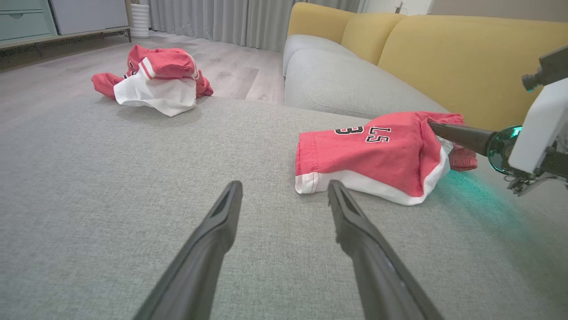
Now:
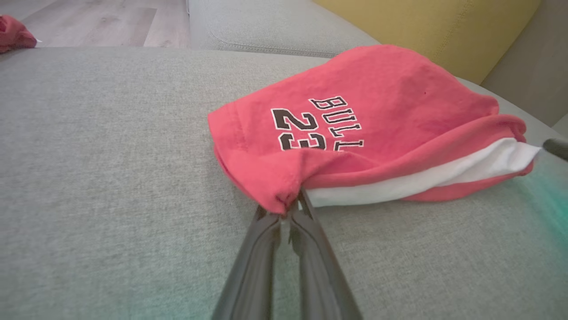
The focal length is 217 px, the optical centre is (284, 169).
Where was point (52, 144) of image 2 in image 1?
[244, 152]
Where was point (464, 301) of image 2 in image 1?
[484, 295]
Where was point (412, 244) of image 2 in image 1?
[450, 252]
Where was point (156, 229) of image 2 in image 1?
[299, 201]
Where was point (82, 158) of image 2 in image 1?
[260, 161]
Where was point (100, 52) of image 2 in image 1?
[253, 105]
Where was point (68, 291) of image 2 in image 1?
[262, 215]
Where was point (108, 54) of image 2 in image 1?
[258, 108]
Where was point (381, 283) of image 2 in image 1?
[423, 264]
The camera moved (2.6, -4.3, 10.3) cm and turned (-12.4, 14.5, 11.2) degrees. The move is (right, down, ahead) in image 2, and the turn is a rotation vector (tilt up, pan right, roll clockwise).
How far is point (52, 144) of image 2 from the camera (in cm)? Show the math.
In image 1: (244, 152)
Lens distortion: too large to triangulate
Depth by eye: about 12.6 cm
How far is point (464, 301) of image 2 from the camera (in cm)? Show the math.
In image 1: (484, 295)
Lens distortion: too large to triangulate
Depth by eye: about 11.7 cm
